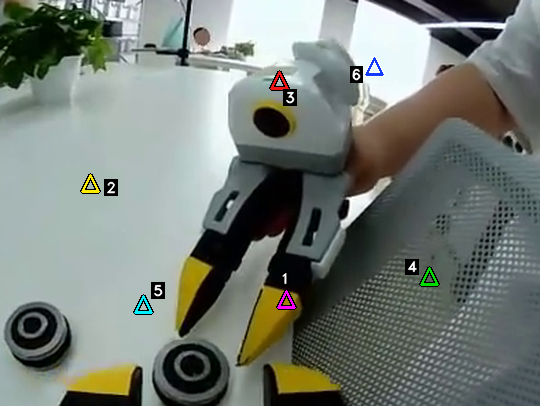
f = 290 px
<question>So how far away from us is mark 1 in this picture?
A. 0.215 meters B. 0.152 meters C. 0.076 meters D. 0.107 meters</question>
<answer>B</answer>
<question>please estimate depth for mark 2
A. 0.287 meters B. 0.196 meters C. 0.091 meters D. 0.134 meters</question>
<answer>A</answer>
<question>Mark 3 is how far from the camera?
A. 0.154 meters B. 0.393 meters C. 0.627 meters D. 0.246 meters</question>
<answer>A</answer>
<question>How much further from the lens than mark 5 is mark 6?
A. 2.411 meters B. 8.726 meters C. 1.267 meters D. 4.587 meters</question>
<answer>D</answer>
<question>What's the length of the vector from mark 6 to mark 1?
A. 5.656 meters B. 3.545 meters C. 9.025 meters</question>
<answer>A</answer>
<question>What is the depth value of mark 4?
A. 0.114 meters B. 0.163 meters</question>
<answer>B</answer>
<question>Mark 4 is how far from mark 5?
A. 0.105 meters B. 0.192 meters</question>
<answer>B</answer>
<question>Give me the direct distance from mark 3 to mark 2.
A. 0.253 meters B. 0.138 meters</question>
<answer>A</answer>
